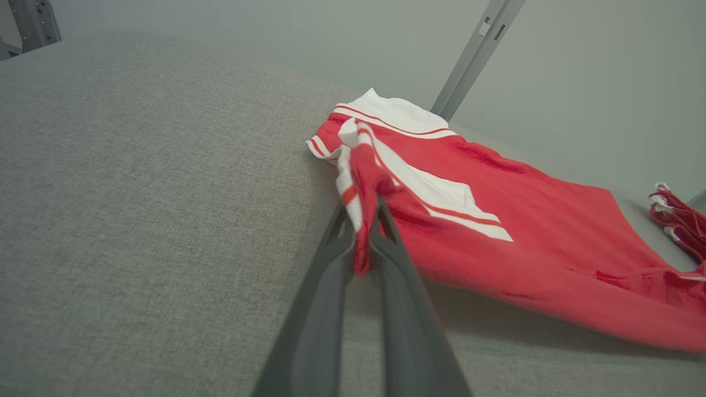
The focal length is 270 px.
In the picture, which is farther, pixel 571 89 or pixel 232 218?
pixel 571 89

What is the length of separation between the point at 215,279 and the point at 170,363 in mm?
39

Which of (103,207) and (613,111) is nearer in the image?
(103,207)

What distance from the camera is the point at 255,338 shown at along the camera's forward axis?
12.7 cm

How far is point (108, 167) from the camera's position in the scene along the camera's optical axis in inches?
6.30

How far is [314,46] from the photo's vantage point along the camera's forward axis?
59.6cm

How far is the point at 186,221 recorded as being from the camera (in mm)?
153

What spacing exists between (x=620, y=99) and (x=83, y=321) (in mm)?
971

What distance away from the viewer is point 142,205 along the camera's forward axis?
0.494 feet

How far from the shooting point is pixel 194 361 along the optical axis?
0.11 m

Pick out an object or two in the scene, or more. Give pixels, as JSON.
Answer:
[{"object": "garment", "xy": [496, 220]}]

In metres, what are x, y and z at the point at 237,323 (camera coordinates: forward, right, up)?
(0.128, -0.056, -0.064)

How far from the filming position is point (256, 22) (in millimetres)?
558

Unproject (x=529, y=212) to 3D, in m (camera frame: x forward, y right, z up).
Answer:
(0.246, 0.162, -0.019)

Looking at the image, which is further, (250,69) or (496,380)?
(250,69)

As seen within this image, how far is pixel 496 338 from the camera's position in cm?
16.8

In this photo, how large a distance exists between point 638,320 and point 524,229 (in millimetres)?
102

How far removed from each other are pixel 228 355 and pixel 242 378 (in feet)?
0.04
